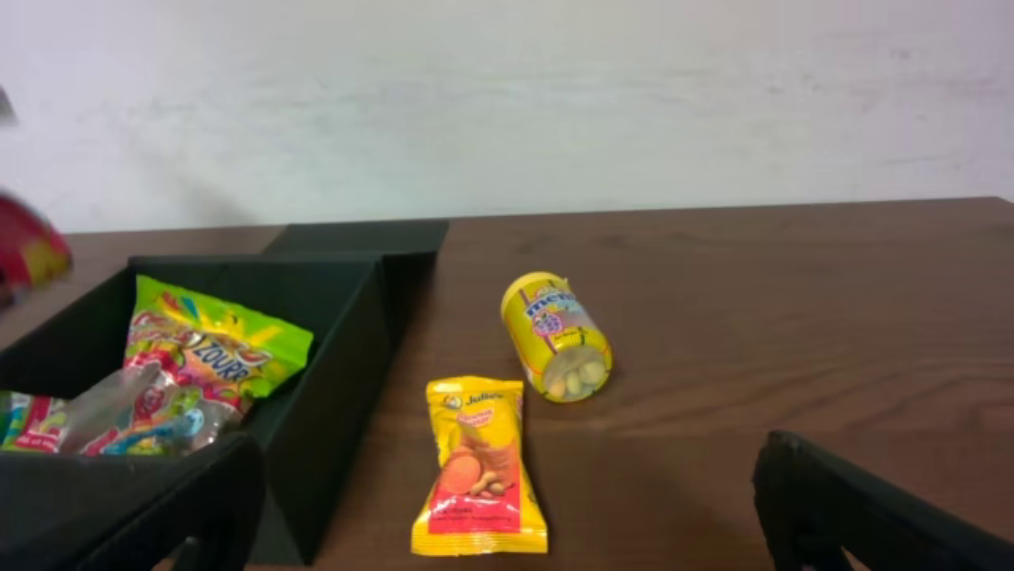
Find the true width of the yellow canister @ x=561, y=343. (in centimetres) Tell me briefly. Edge to edge, the yellow canister @ x=561, y=343 spans 5.1 centimetres.
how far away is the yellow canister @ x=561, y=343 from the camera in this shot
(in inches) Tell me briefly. The yellow canister @ x=561, y=343 is at a depth of 12.3 inches.
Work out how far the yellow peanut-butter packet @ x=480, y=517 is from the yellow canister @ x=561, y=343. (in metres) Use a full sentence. The vector from the yellow peanut-butter packet @ x=480, y=517 to the yellow canister @ x=561, y=343 has a length of 0.110 metres.
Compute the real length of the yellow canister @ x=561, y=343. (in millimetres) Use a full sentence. The real-world length of the yellow canister @ x=561, y=343 comes to approximately 95 millimetres.
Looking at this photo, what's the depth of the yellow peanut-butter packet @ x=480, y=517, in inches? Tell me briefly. The depth of the yellow peanut-butter packet @ x=480, y=517 is 9.8 inches.
